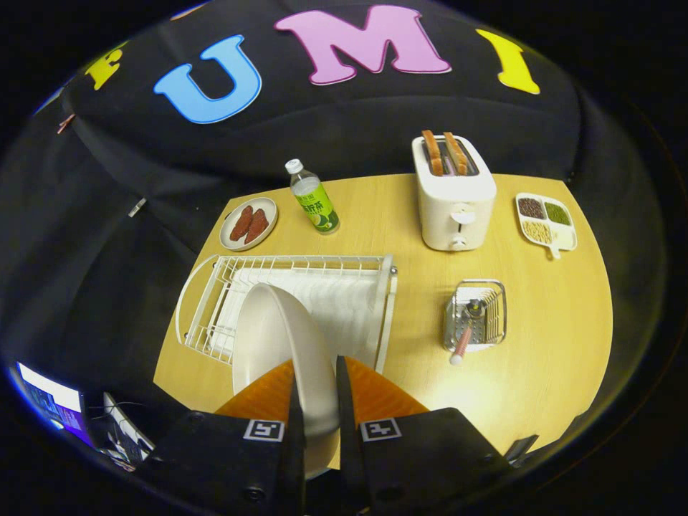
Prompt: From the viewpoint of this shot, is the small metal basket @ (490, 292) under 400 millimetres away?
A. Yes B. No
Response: A.

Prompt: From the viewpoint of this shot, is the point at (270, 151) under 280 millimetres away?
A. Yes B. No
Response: B.

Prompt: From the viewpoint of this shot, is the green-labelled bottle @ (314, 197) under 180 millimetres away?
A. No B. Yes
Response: A.

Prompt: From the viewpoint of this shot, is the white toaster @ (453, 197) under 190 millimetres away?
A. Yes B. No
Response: B.

